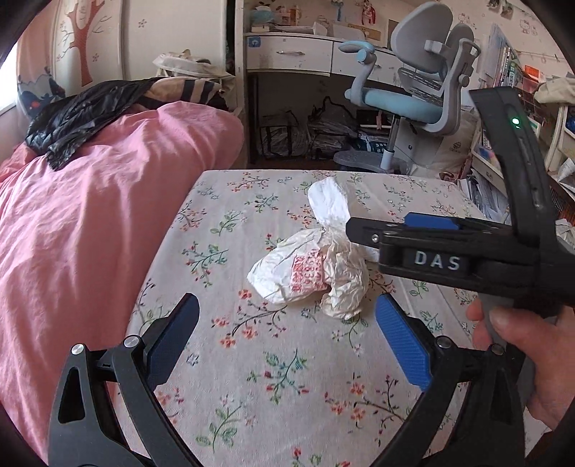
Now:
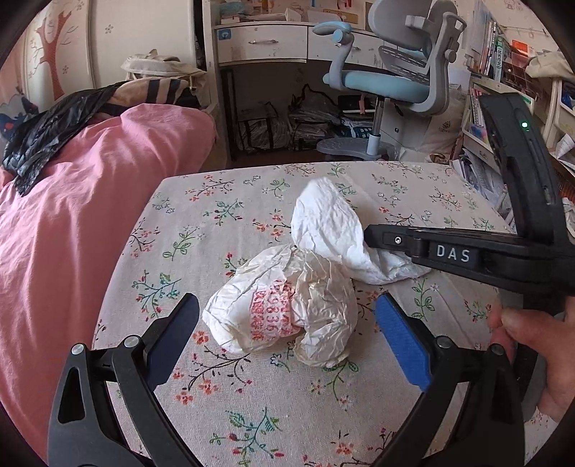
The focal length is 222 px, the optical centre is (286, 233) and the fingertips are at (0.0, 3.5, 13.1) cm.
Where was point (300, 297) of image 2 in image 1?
[330, 261]
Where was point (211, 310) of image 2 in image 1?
[257, 272]
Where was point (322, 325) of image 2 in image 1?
[344, 283]
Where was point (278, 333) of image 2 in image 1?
[312, 287]
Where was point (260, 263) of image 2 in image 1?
[297, 239]
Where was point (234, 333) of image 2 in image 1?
[278, 286]
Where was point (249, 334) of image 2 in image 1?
[290, 287]
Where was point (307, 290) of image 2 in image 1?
[334, 257]
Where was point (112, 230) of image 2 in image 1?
[159, 207]
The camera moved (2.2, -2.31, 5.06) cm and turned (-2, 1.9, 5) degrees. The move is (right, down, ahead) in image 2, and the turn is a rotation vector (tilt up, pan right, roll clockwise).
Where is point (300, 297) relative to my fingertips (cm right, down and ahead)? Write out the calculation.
Same point in image 1: (330, 261)
Lens distortion: small
Corrected for the turn = (330, 261) rotated by (2, -1.9, -5) degrees = (324, 249)
Disparity in y = 249 - 297 = -48 px
Pixels from centre = 249 - 233 = 16 px
Depth = (focal length * move down - pixels from centre * move ahead) / disparity = (222 * (-2.31) - 16 * 5.06) / (-48) = (-512.82 - 80.96) / (-48) = -593.78 / (-48) = 12.4 cm
Right of the camera = (x - centre x) * depth / focal length = (300 - 286) * 12.4 / 222 = 0.8 cm
Down from the camera = (y - centre y) * depth / focal length = (297 - 233) * 12.4 / 222 = 3.6 cm
From the fingertips = (right, down, depth) - fingertips = (0.8, 3.6, 12.4) - (0.0, 3.5, 13.1) = (0.8, 0.1, -0.7) cm
Would the fingertips close on that exact spot? yes
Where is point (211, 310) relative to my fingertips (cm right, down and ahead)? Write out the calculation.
Same point in image 1: (257, 272)
Lens distortion: too large to triangulate
Depth ≈ 14.0 cm
Right of the camera ≈ -5.1 cm
Down from the camera ≈ 5.3 cm
From the fingertips = (right, down, depth) - fingertips = (-5.1, 5.3, 14.0) - (0.0, 3.5, 13.1) = (-5.1, 1.8, 0.9) cm
Would the fingertips close on that exact spot? no
